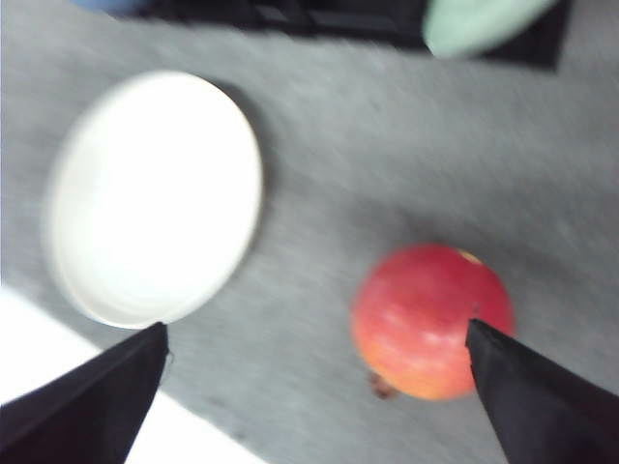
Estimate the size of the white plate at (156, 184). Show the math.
Real span ≈ 20.0 cm
Opposite edges: (106, 322), (201, 79)
Span in the image = √((201 − 106)² + (322 − 79)²) = 261 px
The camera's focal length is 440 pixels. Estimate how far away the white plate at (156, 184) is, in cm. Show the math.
Distance = focal length × real span / span in the image = 440 × 20.0 / 261 = 33.7 cm
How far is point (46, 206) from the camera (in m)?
0.42
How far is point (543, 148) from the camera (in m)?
0.26
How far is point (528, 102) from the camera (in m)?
0.27
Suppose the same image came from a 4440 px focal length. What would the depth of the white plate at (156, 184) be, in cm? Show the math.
Distance = focal length × real span / span in the image = 4440 × 20.0 / 261 = 340.2 cm
